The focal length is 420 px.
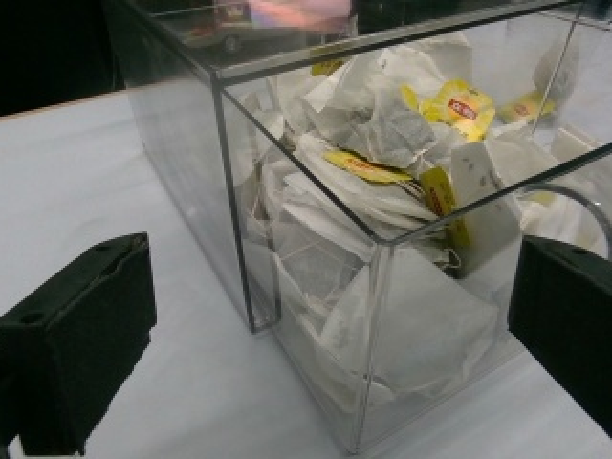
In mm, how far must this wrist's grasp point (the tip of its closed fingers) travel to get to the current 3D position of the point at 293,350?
61

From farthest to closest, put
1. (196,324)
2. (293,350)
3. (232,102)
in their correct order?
1. (196,324)
2. (293,350)
3. (232,102)

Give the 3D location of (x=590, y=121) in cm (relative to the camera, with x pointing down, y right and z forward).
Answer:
(-8.4, 21.9, 32.6)

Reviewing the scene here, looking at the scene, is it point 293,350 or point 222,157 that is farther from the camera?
point 293,350

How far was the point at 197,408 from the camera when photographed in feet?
0.511

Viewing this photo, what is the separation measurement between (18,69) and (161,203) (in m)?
1.628

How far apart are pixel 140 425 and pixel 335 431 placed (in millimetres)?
72

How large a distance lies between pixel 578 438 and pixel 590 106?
296mm

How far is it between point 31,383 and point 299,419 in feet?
0.365

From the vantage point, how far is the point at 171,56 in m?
0.127

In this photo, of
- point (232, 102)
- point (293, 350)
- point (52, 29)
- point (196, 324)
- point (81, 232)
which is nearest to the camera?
point (232, 102)

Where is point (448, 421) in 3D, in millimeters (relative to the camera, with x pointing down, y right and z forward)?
(70, 52, 153)

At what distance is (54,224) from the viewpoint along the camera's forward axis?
23.6cm

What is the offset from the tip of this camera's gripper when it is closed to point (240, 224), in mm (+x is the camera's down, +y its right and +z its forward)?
(-9, -26, 14)

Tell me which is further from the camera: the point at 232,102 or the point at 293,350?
the point at 293,350

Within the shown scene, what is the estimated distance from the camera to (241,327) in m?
0.183

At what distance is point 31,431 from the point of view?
6.2cm

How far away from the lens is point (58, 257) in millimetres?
216

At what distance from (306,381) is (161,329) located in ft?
0.231

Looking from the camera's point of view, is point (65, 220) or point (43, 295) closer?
point (43, 295)

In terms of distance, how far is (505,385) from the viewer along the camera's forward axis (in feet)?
0.534

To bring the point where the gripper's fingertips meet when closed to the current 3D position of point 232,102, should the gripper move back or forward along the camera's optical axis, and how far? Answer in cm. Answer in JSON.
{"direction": "back", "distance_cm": 1.8}

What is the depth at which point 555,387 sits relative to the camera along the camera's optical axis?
0.533 ft

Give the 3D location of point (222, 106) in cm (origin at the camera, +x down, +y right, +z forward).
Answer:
(-2.9, -1.9, 9.6)

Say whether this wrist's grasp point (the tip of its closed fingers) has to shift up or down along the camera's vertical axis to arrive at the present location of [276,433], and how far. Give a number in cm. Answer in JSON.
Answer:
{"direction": "down", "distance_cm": 6.6}

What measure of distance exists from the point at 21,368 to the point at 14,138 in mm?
329

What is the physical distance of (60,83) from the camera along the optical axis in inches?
57.90
